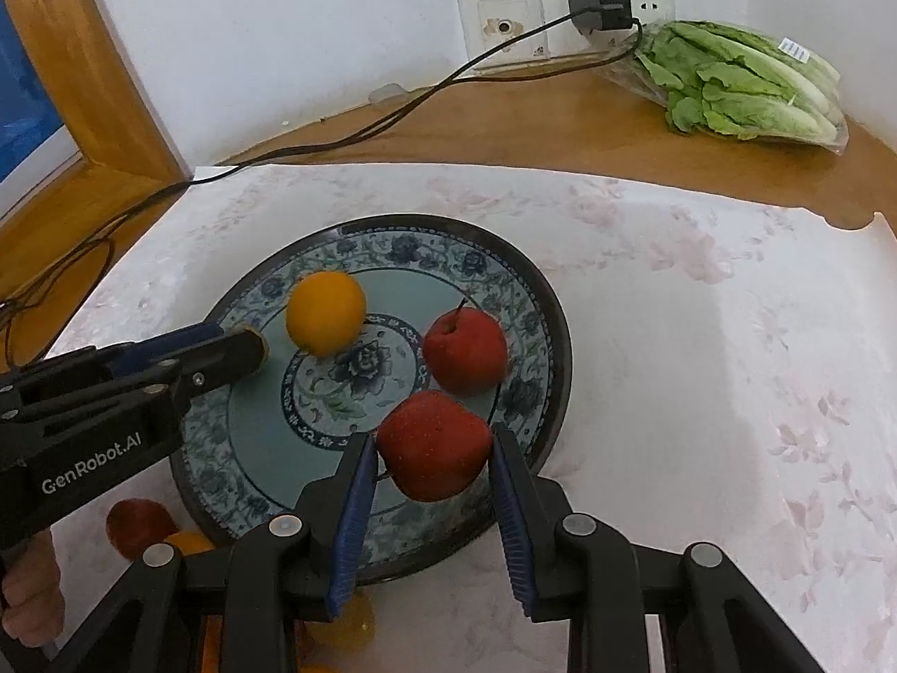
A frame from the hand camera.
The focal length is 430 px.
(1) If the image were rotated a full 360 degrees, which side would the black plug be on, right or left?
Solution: Right
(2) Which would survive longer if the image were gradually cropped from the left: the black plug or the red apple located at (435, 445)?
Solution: The black plug
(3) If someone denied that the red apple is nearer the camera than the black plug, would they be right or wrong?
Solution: Wrong
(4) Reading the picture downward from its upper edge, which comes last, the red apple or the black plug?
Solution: The red apple
